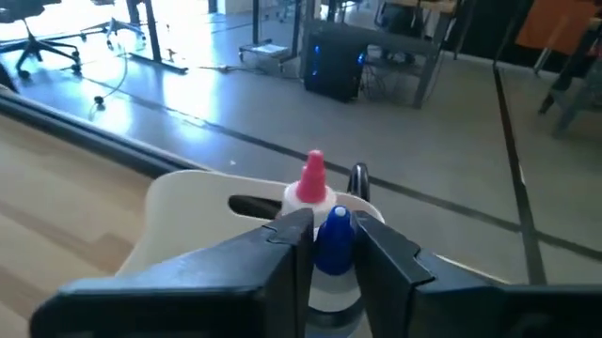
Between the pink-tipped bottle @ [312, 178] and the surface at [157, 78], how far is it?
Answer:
about 3.00 m
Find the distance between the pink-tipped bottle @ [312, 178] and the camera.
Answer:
about 0.15 m
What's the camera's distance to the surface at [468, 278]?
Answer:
about 0.06 m
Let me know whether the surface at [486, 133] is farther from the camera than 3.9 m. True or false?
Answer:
false
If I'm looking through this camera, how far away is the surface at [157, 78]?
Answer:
about 2.70 m
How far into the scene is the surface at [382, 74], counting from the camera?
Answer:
about 3.03 m
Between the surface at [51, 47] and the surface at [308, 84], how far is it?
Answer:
about 2.28 m
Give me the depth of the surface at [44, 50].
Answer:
about 2.82 m
